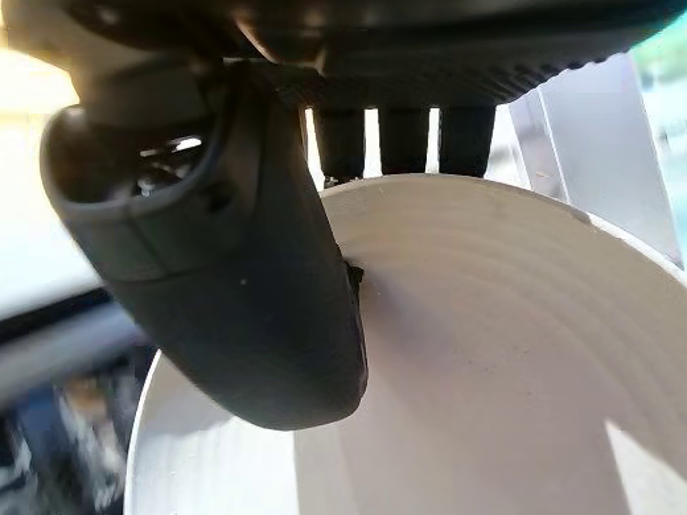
depth of the spot at pixel column 270, row 307
Reply in plain English.
The distance from the camera to the spot at pixel column 270, row 307 is 6.4cm.
Along the viewing direction, how far away is the spot at pixel column 227, row 511? Reply in plain English.
The spot at pixel column 227, row 511 appears at a camera distance of 14.2cm.
For this image, determine the depth of the spot at pixel column 542, row 443. Reply in plain English.
The spot at pixel column 542, row 443 has a depth from the camera of 11.3cm.
